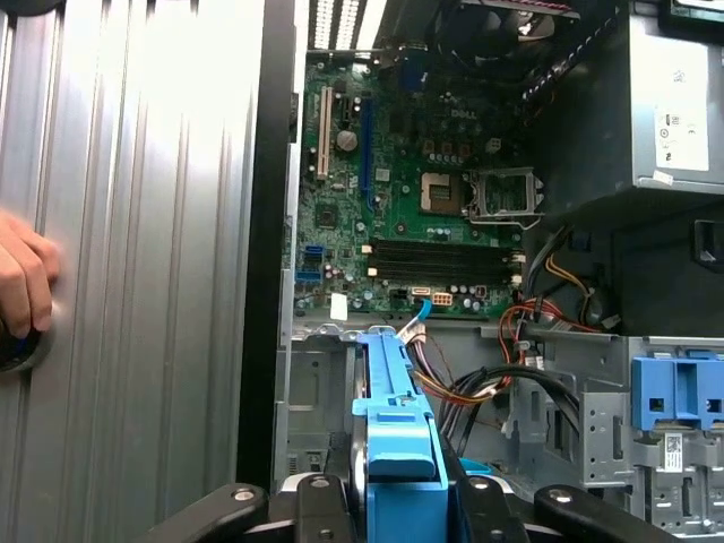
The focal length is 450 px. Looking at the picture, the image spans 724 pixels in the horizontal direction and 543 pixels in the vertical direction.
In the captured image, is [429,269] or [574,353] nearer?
[574,353]

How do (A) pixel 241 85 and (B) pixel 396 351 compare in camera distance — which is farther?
(A) pixel 241 85

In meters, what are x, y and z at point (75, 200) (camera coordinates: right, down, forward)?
(-0.264, -0.070, 0.408)

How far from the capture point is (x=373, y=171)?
432mm

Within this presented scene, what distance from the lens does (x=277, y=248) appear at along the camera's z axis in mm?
257

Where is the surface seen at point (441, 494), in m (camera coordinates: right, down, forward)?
(0.020, 0.055, 0.112)

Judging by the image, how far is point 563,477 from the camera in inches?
14.29

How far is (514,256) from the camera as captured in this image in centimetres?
43.1

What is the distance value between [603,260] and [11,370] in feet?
1.865

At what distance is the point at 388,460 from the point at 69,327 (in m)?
0.393

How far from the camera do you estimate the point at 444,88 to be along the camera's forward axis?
44.9cm

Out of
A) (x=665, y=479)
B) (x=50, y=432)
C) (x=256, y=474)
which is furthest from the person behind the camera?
(x=50, y=432)

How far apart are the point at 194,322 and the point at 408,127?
0.915ft

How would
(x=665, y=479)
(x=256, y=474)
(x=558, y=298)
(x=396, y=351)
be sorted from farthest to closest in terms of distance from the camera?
(x=558, y=298) → (x=665, y=479) → (x=256, y=474) → (x=396, y=351)

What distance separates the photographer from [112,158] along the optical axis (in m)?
0.416

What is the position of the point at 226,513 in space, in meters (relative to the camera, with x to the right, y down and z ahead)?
(-0.030, 0.052, 0.097)

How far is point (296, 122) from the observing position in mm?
269

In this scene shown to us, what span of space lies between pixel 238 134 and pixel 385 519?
399mm

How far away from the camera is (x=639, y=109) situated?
1.043 feet

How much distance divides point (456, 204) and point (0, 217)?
39.9cm

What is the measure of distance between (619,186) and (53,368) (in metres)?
0.491

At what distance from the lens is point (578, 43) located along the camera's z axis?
37.7cm

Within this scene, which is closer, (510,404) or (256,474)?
(256,474)
